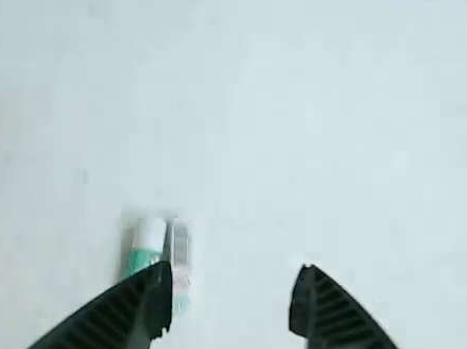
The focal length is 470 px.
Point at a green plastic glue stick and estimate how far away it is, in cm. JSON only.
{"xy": [151, 227], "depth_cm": 32.2}
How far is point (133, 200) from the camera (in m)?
0.333
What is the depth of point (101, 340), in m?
0.101
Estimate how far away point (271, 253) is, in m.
0.353
